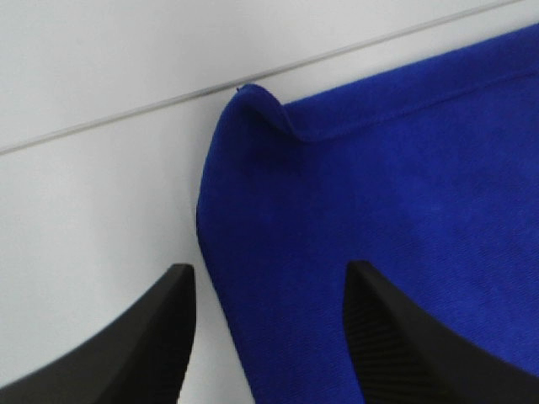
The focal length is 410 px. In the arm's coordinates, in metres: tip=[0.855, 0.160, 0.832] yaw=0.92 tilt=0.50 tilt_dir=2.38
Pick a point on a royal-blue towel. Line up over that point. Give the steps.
Royal-blue towel: pixel (402, 168)
Spot straight below the gripper: (250, 267)
Gap right in the image ≈ 0.089 m
Gap up in the image ≈ 0.059 m
Image right, in the arm's axes = (cos(yaw), sin(yaw)) = (cos(0.92), sin(0.92)) = (0.606, 0.796)
Image up, in the arm's axes = (-sin(yaw), cos(yaw)) = (-0.796, 0.606)
Move = gap right × image right + gap up × image up = 0.089 × (0.606, 0.796) + 0.059 × (-0.796, 0.606) = (0.007, 0.107) m
Goal = tip + move = (0.855, 0.160) + (0.007, 0.107) = (0.862, 0.267) m
Distance to move = √(0.007² + 0.107²) = 0.107 m
Lined up already (within 0.02 m)? 0.107 ≥ 0.02, so no
